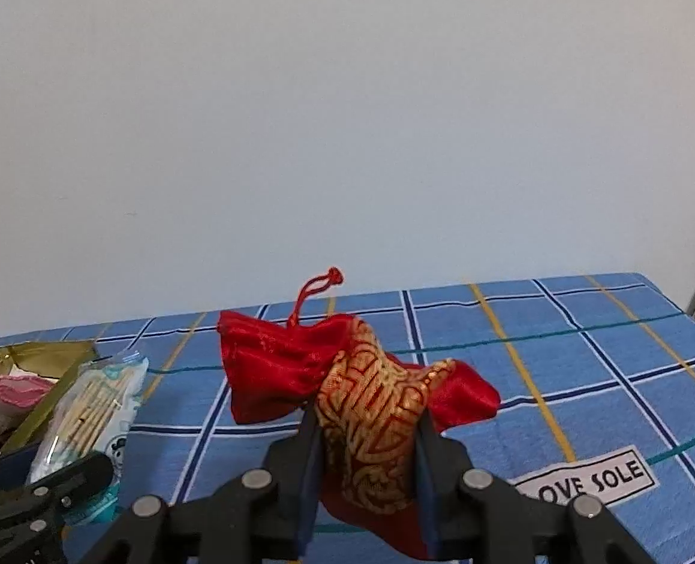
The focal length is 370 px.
The depth at point (245, 15) is 32.5 centimetres.
The camera sees point (297, 42) at a depth of 33.4 centimetres.
The camera is separated from point (328, 198) by 40.4 centimetres.
Judging by eye, point (237, 466) is 19.7 centimetres from the camera.
Point (214, 342) is at a depth of 35.6 centimetres.
Seen from the camera, point (587, 217) lies at a depth of 39.2 centimetres.
In camera coordinates, point (363, 489) has a depth of 9.6 centimetres.
